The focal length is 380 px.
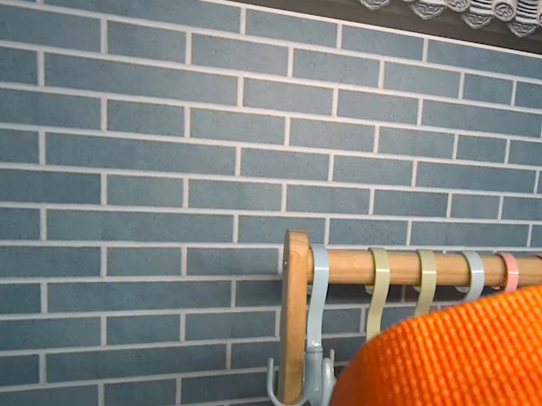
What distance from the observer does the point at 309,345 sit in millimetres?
334

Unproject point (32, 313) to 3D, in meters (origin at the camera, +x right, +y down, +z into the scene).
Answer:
(-0.273, 0.121, 0.499)

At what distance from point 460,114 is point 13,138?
562mm

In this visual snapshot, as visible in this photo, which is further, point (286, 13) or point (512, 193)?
point (512, 193)

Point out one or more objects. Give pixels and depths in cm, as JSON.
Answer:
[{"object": "pale blue hook", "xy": [310, 380], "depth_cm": 32.4}]

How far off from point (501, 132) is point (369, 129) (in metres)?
0.216

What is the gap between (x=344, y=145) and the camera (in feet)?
1.672

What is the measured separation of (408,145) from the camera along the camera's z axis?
0.519 metres

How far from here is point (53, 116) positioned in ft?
1.559

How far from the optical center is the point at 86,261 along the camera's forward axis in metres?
0.497

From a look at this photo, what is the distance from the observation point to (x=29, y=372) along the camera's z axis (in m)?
0.508

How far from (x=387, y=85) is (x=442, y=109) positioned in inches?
3.58

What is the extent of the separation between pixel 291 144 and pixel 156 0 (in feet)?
0.721

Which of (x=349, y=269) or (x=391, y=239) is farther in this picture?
(x=391, y=239)

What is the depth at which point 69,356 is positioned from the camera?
0.510 metres

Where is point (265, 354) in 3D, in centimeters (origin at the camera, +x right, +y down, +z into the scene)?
(-0.2, 19.5, 53.5)

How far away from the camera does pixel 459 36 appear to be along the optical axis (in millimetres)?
506
